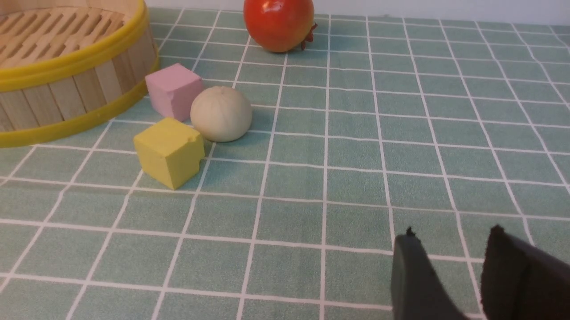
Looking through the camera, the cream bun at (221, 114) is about 0.33 meters away.
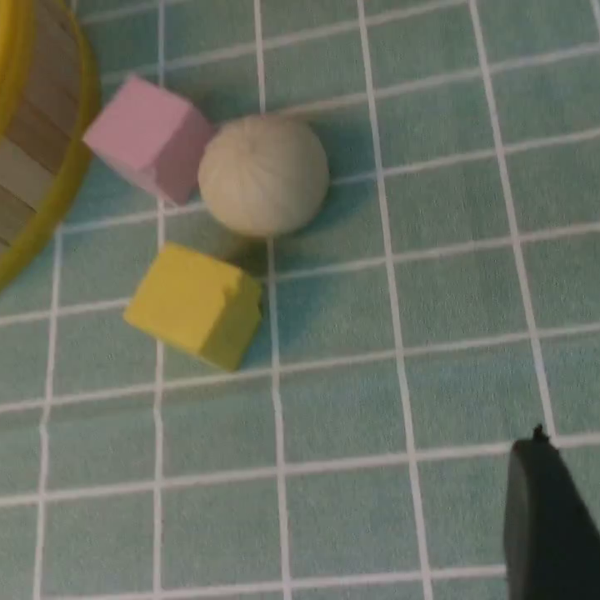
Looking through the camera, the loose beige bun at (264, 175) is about 0.28 meters away.
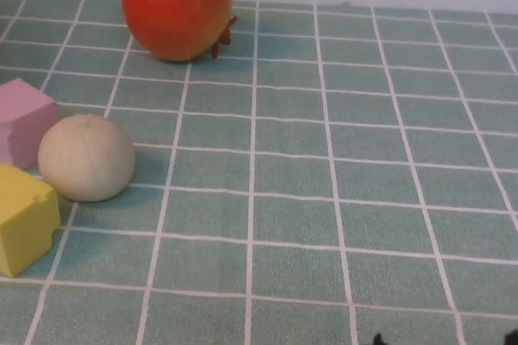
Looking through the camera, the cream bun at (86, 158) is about 0.33 meters away.
